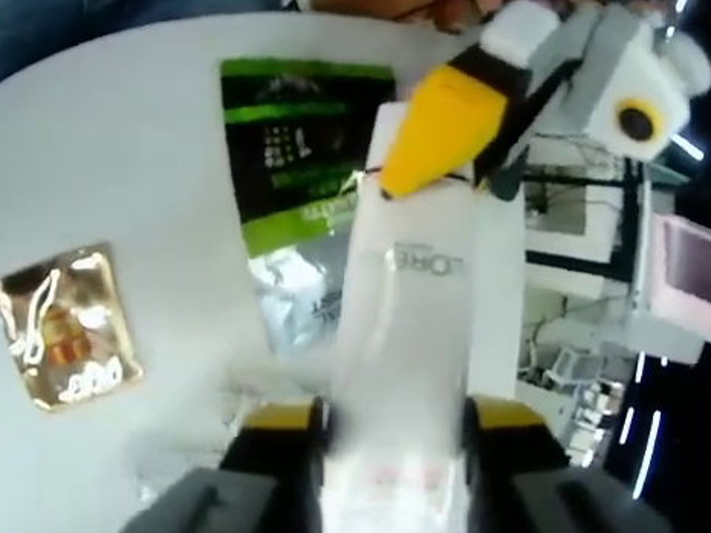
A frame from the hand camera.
The depth of the green packet at column 289, row 151 exceeds that of the tube at column 404, row 358 by 46 mm.
The estimated depth of the spot at column 594, row 361 from the camera is 2405 mm.
From the viewpoint of this photo, the spot at column 398, row 303 is 103 mm away.
The range from the camera to the spot at column 298, row 384 is 183 mm.
